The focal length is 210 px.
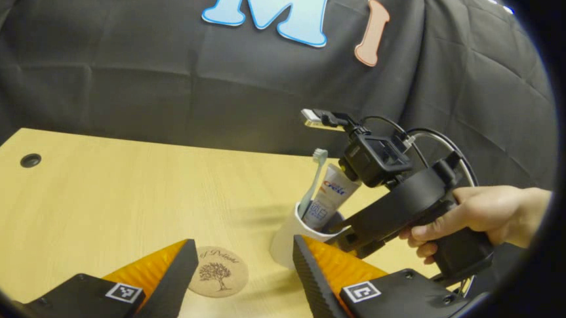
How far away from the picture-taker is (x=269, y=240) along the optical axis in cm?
35.0

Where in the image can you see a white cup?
(284, 241)

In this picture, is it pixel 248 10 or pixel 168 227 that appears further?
pixel 248 10

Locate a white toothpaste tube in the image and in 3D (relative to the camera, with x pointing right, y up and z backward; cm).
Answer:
(330, 197), at (6.9, -6.1, -29.0)

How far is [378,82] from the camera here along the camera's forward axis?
0.865m

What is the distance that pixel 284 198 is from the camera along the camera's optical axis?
497 millimetres

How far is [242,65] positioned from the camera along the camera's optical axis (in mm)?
618

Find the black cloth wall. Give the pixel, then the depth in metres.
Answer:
[194, 82], 0.583 metres

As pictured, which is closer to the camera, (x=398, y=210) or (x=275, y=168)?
(x=398, y=210)

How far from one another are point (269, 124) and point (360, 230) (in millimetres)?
630

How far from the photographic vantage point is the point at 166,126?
618 millimetres

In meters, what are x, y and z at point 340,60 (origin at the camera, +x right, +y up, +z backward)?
(0.245, 0.436, -0.734)

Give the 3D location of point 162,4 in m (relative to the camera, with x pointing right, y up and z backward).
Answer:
(-0.343, 0.545, -0.395)

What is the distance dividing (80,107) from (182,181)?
52.4 cm

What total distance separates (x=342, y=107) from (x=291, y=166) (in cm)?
40.3

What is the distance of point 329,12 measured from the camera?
24.11 inches

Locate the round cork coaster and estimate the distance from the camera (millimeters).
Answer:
[218, 271], 249 millimeters

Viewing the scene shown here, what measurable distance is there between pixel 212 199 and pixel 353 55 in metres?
0.802

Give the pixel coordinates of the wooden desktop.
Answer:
[102,200]

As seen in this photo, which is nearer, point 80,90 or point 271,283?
point 271,283

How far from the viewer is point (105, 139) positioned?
1.346 feet

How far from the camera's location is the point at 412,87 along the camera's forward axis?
36.77 inches
